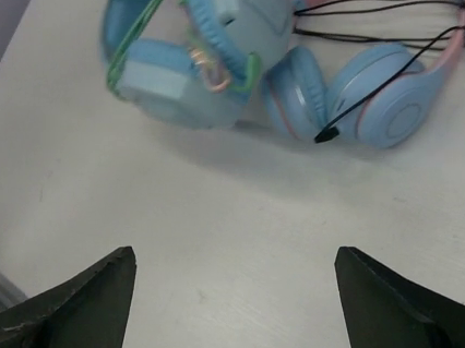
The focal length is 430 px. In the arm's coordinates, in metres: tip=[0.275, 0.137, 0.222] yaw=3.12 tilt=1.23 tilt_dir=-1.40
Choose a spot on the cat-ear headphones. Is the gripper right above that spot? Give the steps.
Cat-ear headphones: pixel (382, 86)
Where the gripper would land: (375, 301)
Gap right in the image ≈ 0.037 m
Gap up in the image ≈ 0.146 m
Image right, in the arm's axes = (cos(yaw), sin(yaw)) = (cos(3.12), sin(3.12)) = (-1.000, 0.022)
Image up, in the arm's axes = (-sin(yaw), cos(yaw)) = (-0.022, -1.000)
Move = gap right × image right + gap up × image up = 0.037 × (-1.000, 0.022) + 0.146 × (-0.022, -1.000) = (-0.040, -0.145) m
Goal = tip + move = (0.275, 0.137) + (-0.040, -0.145) = (0.235, -0.008) m
Distance to move = √((-0.040)² + (-0.145)²) = 0.150 m
Lined up (within 0.02 m)? 0.150 ≥ 0.02, so no
